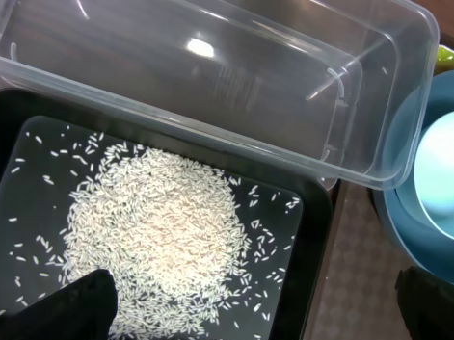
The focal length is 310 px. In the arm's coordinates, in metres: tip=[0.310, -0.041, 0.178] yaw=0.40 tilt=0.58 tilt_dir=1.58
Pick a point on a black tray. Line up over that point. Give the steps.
Black tray: pixel (7, 109)
Spot straight below the gripper: (203, 228)
Error right in the image ≈ -0.150 m
Error up in the image ≈ 0.092 m
Image right, in the arm's axes = (cos(yaw), sin(yaw)) = (cos(0.40), sin(0.40)) = (0.921, 0.389)
Image up, in the arm's axes = (-sin(yaw), cos(yaw)) = (-0.389, 0.921)
Move = error right · image right + error up · image up = -0.150 · (0.921, 0.389) + 0.092 · (-0.389, 0.921) = (-0.174, 0.026) m
New position = tip + move = (0.310, -0.041) + (-0.174, 0.026) = (0.136, -0.015) m
Distance to move = √((-0.174)² + 0.026²) = 0.176 m
Lined up before the move (within 0.02 m)? 0.176 ≥ 0.02, so no
